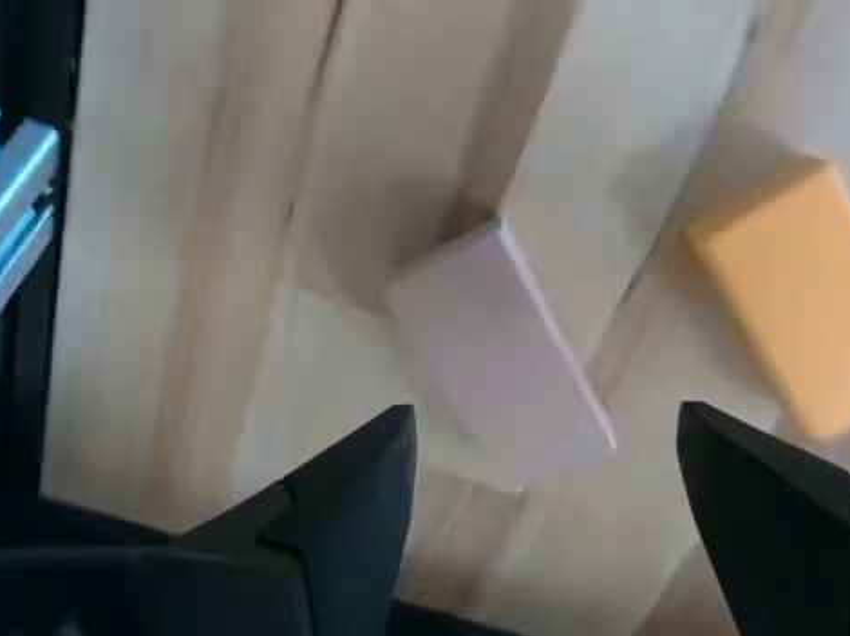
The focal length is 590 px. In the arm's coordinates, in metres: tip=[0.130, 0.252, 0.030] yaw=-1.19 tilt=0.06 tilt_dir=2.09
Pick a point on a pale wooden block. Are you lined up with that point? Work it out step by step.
Pale wooden block: at (501, 355)
Going straight down, the gripper lands at: (550, 344)
Error right in the image ≈ -0.012 m
Error up in the image ≈ -0.004 m
Image right, in the arm's axes = (cos(yaw), sin(yaw)) = (cos(-1.19), sin(-1.19)) = (0.372, -0.928)
Image up, in the arm's axes = (-sin(yaw), cos(yaw)) = (0.928, 0.372)
Move = error right × image right + error up × image up = -0.012 × (0.372, -0.928) + (-0.004) × (0.928, 0.372) = (-0.008, 0.010) m
Goal = tip + move = (0.130, 0.252) + (-0.008, 0.010) = (0.122, 0.262) m
Distance to move = √((-0.008)² + 0.010²) = 0.013 m
Lined up (within 0.02 m)? 0.013 < 0.02, so yes
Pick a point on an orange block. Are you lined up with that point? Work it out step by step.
Orange block: at (809, 297)
Going straight down, the gripper lands at: (550, 344)
Error right in the image ≈ 0.058 m
Error up in the image ≈ 0.015 m
Image right, in the arm's axes = (cos(yaw), sin(yaw)) = (cos(-1.19), sin(-1.19)) = (0.372, -0.928)
Image up, in the arm's axes = (-sin(yaw), cos(yaw)) = (0.928, 0.372)
Move = error right × image right + error up × image up = 0.058 × (0.372, -0.928) + 0.015 × (0.928, 0.372) = (0.035, -0.048) m
Goal = tip + move = (0.130, 0.252) + (0.035, -0.048) = (0.165, 0.204) m
Distance to move = √(0.035² + (-0.048)²) = 0.059 m
Lined up (within 0.02 m)? 0.059 ≥ 0.02, so no
